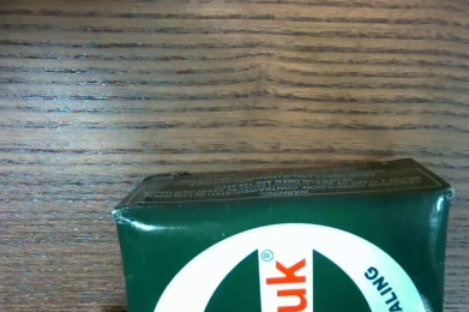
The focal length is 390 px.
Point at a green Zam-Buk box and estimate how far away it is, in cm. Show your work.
Position in the image: (284, 259)
Edges: (127, 287), (443, 287)
Size in the image = 443 - 127 = 316 px
Real size ≈ 6.3 cm
Depth = focal length · real size / size in the image = 390 · 6.3 / 316 = 7.8 cm
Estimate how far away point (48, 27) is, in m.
0.090
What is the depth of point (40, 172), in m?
0.097
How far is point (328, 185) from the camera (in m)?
0.080
